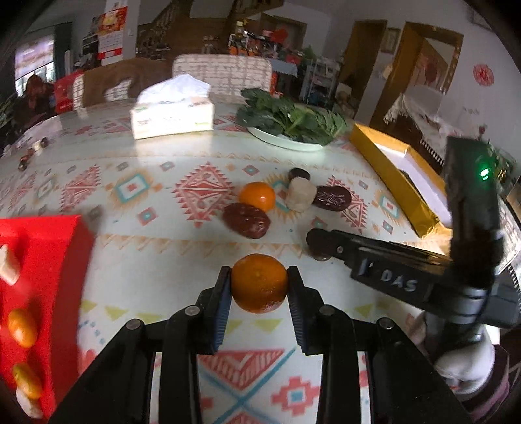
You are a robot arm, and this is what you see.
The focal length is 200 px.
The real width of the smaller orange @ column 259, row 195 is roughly 3.4 centimetres.
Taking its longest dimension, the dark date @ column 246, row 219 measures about 4.4 centimetres.
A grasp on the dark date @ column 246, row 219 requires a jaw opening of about 2.7 centimetres.
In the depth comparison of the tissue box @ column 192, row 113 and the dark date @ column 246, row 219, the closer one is the dark date.
